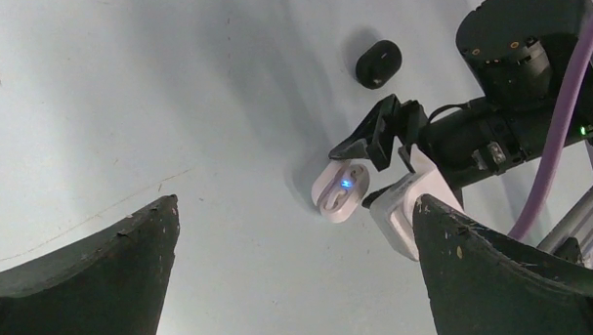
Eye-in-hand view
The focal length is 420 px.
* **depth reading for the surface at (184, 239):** 33 cm.
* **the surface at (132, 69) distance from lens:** 32 cm.
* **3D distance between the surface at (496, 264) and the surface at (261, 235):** 30 cm.
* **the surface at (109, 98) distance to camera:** 31 cm.
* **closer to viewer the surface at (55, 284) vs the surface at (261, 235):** The surface at (55, 284).
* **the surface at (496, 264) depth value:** 9 cm.
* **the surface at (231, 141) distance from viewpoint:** 36 cm.
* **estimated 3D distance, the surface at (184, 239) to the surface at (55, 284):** 26 cm.
